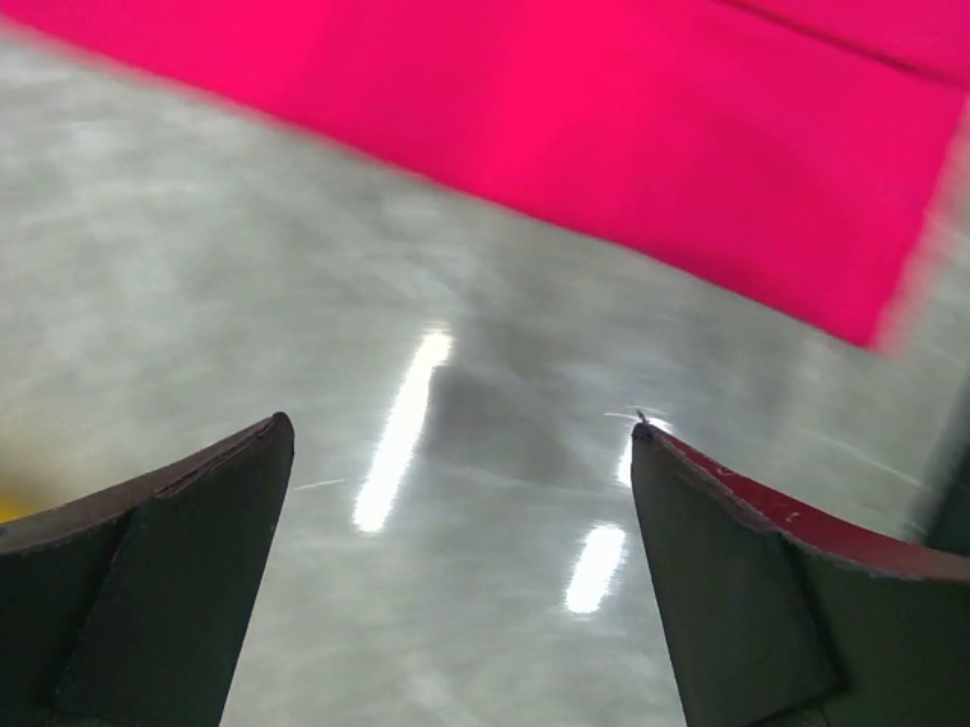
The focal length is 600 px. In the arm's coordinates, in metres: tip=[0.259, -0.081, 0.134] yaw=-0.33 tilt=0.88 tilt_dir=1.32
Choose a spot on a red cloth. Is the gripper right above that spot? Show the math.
Red cloth: pixel (755, 147)
Spot straight below the gripper: (495, 405)
Gap right in the picture ~ 0.114 m
Gap up in the picture ~ 0.116 m
Picture right, in the arm's axes = (cos(yaw), sin(yaw)) = (cos(-0.33), sin(-0.33)) = (0.946, -0.324)
Picture up, in the arm's axes = (-sin(yaw), cos(yaw)) = (0.324, 0.946)
Move = gap right * picture right + gap up * picture up = 0.114 * (0.946, -0.324) + 0.116 * (0.324, 0.946) = (0.145, 0.073) m
Target = tip + move = (0.259, -0.081) + (0.145, 0.073) = (0.404, -0.008) m
Length of the move = sqrt(0.145**2 + 0.073**2) = 0.162 m
Lined up (within 0.02 m)? 0.162 >= 0.02, so no
